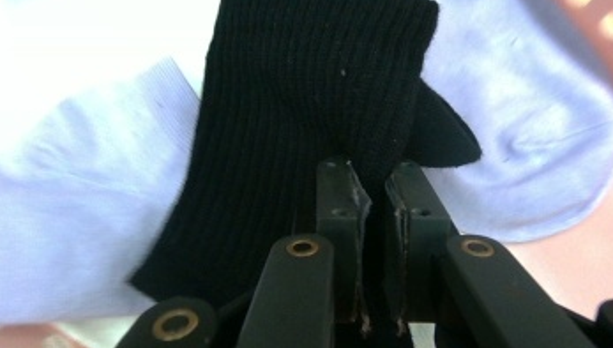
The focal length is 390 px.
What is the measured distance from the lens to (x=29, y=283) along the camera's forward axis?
0.110 m

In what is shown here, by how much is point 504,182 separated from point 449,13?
0.062 meters

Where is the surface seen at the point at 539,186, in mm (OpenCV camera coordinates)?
(77, 4, 121)

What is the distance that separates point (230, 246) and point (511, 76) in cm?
10.7

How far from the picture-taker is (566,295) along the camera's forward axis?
0.121 metres

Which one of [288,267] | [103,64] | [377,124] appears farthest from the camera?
[103,64]

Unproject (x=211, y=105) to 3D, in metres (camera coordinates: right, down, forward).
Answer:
(-0.028, -0.021, 0.116)

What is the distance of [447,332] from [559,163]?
8.3cm

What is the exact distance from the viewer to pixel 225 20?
0.119 meters

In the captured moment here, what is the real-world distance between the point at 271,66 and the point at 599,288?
12.6cm

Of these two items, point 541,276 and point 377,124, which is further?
point 541,276

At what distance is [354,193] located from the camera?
0.280 feet

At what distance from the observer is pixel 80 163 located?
132 millimetres

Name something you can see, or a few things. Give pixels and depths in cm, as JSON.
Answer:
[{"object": "black sock", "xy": [311, 103], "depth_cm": 10.3}]

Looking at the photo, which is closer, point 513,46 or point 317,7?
point 317,7

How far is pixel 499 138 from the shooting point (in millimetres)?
125

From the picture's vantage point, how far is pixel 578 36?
0.121 m

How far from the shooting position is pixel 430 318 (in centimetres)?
7.7
